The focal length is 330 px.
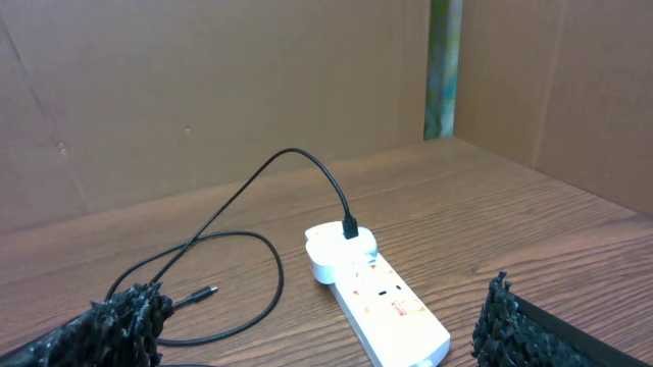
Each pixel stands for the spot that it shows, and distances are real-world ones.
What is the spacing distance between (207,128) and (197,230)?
191 millimetres

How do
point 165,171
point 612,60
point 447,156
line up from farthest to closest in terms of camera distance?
point 447,156 > point 165,171 > point 612,60

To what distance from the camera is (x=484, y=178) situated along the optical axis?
0.541 m

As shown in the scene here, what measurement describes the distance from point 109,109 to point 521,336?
0.606 meters

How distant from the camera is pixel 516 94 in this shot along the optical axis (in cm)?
55.9

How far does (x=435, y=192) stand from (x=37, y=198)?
64.1 centimetres

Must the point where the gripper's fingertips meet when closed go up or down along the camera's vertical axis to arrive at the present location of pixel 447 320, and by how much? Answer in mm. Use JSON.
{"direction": "down", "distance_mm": 92}

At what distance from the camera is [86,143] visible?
52.6cm

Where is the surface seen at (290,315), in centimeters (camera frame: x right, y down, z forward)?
(-3.3, 13.1, 32.5)

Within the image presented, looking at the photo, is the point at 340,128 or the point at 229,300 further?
the point at 340,128

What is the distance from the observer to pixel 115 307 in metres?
0.077

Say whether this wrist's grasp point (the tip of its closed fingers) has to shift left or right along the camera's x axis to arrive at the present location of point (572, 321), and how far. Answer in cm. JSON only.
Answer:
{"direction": "right", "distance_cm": 21.9}

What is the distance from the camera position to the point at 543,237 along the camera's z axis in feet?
1.298

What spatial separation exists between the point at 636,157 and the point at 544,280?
0.232 m

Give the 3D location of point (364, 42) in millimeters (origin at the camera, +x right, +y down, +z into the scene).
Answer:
(75, -254, 601)

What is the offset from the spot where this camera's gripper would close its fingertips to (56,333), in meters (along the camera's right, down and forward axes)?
(-0.053, -0.005, -0.030)

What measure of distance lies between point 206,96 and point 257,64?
101 millimetres

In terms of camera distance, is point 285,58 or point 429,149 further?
point 429,149

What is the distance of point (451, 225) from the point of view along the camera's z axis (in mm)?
432

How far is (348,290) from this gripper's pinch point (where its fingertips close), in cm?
23.1

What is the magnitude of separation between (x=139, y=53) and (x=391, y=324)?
0.517 m

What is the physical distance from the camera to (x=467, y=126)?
687 millimetres

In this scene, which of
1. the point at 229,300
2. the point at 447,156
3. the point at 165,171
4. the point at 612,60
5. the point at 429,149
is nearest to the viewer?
the point at 229,300

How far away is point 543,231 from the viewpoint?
1.325ft

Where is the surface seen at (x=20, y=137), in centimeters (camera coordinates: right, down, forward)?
(-45.9, -6.8, 49.7)

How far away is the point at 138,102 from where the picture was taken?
0.528m

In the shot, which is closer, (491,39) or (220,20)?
(220,20)
